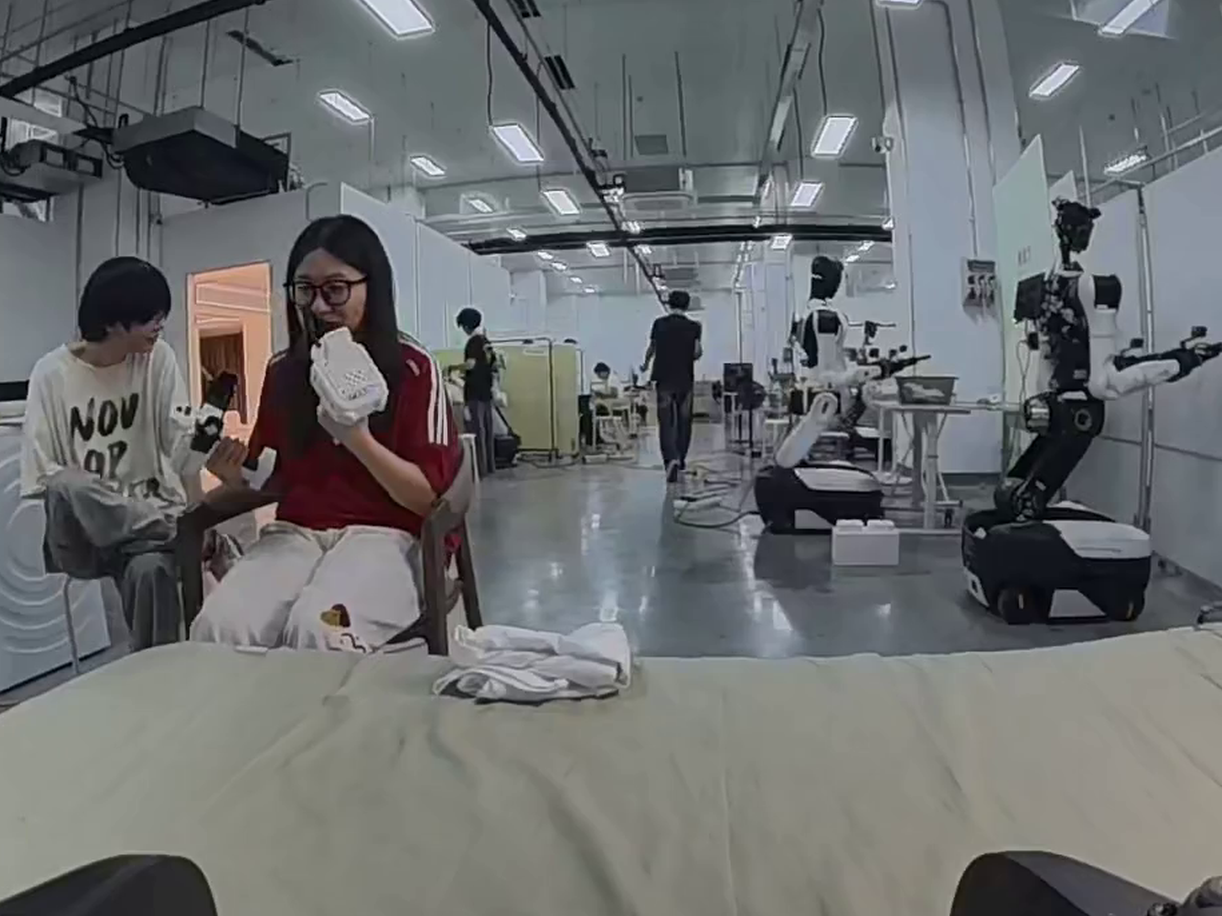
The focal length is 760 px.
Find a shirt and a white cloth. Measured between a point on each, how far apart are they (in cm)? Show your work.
Shirt: pixel (327, 492), depth ≈ 138.8 cm
White cloth: pixel (496, 662), depth ≈ 90.6 cm
Offset in the image plane ≈ 43.7 cm
Depth offset = 138.8 − 90.6 = 48.2 cm
Distance = √(offset in the image plane² + depth offset²) = √(43.7² + 48.2²) = 65.1 cm
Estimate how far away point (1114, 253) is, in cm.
305.8
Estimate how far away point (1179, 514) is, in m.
2.65
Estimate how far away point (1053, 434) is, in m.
2.41
